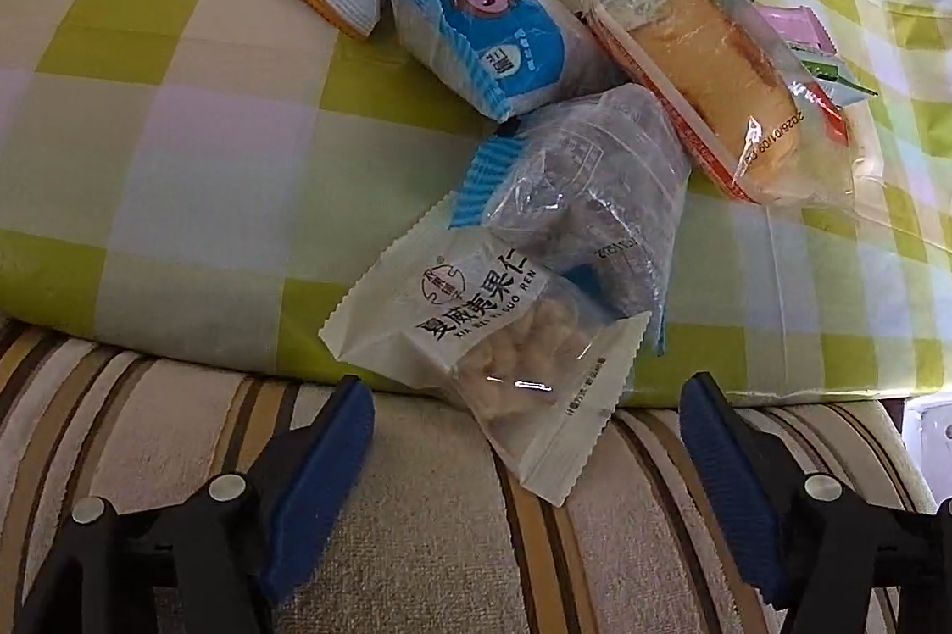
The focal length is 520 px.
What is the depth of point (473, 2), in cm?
13.8
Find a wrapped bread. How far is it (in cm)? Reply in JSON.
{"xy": [715, 85], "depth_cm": 16.1}
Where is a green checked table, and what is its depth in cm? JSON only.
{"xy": [103, 41], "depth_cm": 12.6}
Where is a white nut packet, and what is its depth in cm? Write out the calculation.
Pixel: (501, 357)
Edges: (370, 271), (610, 414)
Size in pixels = √((610 - 370)² + (414 - 271)²) = 279 px
Actual size ≈ 7.9 cm
Distance from the camera = focal length · actual size / size in pixels = 520 · 7.9 / 279 = 14.7 cm
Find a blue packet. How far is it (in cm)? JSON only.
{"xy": [476, 26], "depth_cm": 13.6}
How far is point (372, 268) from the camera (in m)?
0.15
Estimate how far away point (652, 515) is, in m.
0.12
